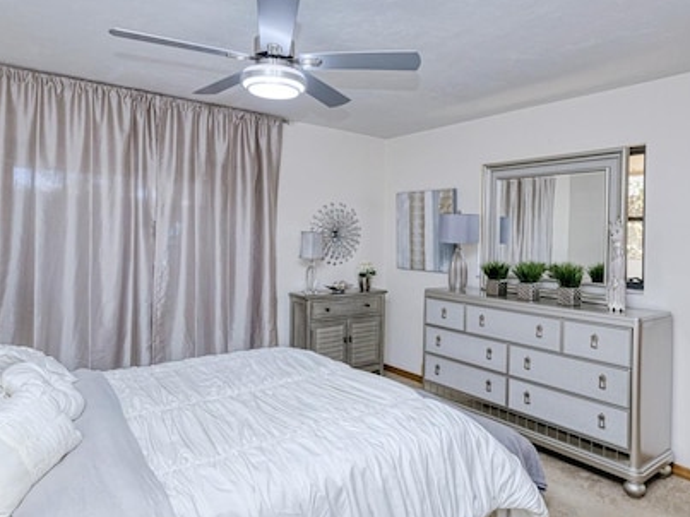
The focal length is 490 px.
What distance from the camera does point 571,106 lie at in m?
3.61

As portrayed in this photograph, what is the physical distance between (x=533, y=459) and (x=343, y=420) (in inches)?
40.1

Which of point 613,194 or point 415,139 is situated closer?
point 613,194

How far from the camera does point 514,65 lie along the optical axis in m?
3.01

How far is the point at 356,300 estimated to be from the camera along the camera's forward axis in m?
4.68

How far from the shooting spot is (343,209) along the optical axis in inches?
197

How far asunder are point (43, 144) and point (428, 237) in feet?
10.7

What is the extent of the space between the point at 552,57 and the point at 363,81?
1198mm

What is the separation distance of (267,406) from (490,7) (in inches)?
82.7

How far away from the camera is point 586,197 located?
3494mm

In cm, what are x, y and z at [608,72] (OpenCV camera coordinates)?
(169, -118, 305)

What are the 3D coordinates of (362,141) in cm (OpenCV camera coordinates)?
(20, -122, 514)

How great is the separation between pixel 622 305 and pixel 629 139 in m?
1.17

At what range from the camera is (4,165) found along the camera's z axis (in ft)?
11.1

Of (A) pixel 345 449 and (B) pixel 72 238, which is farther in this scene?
(B) pixel 72 238

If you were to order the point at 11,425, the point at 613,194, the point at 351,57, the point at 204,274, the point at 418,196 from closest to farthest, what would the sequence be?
the point at 11,425
the point at 351,57
the point at 613,194
the point at 204,274
the point at 418,196

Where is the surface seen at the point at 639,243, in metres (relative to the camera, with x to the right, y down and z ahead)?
(2.02, -0.10, 3.23)

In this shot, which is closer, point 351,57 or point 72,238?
point 351,57

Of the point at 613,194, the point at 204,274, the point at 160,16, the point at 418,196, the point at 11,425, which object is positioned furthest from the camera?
the point at 418,196

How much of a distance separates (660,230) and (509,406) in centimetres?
159

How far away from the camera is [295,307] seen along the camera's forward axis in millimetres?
4619

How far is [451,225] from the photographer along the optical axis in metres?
4.15

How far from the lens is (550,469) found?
3.11m
